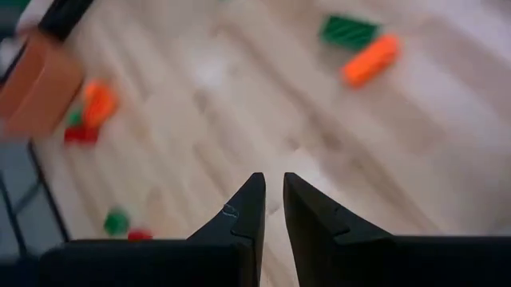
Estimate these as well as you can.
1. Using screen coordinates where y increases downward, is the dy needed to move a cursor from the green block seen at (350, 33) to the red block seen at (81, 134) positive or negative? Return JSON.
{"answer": "positive"}
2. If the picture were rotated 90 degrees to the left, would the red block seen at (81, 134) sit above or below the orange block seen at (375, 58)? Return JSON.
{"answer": "below"}
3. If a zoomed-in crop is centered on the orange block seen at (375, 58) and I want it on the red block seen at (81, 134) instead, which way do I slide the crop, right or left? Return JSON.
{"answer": "left"}
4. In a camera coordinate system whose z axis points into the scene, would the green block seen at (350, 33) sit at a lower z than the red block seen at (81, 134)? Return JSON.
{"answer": "yes"}
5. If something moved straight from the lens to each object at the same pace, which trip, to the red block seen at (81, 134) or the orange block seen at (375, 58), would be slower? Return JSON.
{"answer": "the red block"}
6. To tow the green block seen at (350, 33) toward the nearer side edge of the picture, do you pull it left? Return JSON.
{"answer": "no"}
